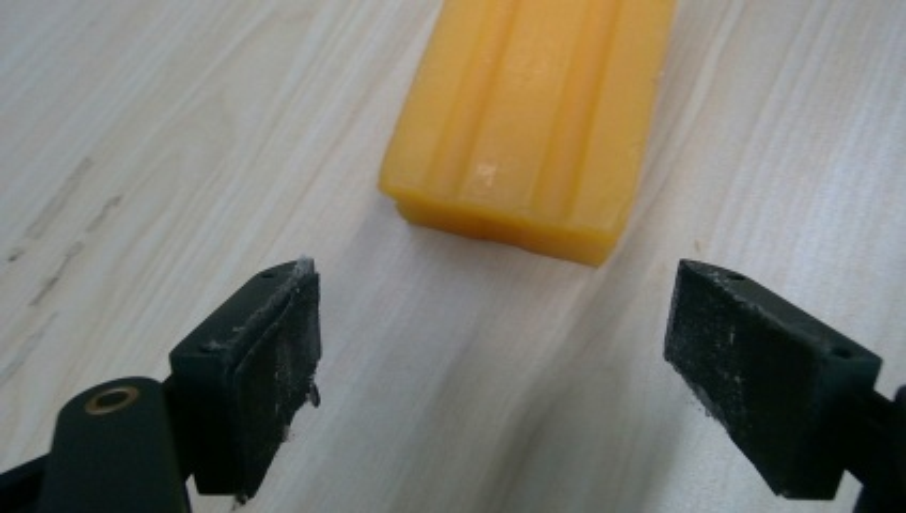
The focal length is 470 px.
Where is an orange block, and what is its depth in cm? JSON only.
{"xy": [535, 118], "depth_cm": 13.0}
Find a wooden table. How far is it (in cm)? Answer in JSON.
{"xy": [161, 129], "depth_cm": 19.4}
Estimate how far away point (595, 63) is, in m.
0.132
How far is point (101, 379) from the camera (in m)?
0.164
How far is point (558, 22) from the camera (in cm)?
13.8
